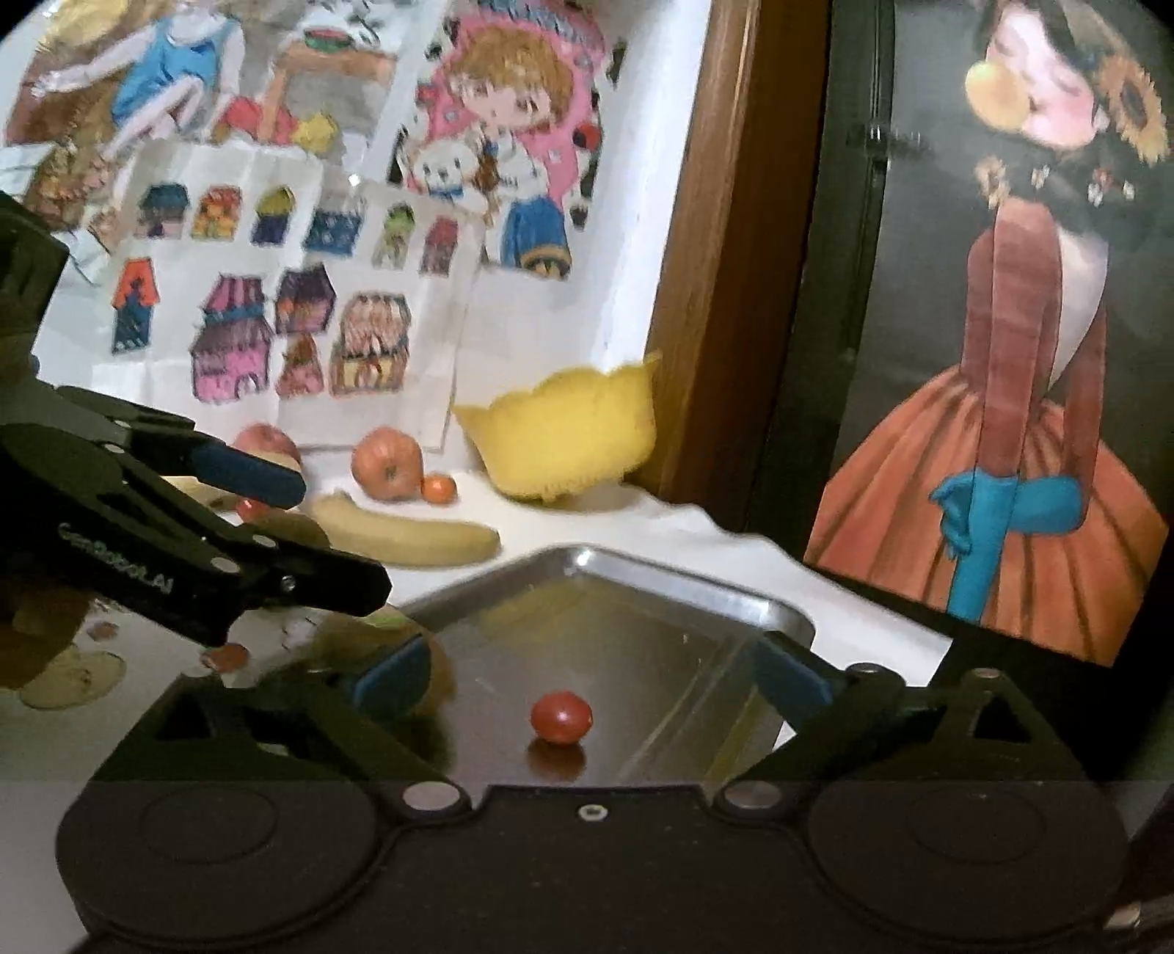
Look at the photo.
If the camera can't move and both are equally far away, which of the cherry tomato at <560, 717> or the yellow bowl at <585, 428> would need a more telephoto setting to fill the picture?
the cherry tomato
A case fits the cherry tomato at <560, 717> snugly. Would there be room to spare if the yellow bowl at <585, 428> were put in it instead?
no
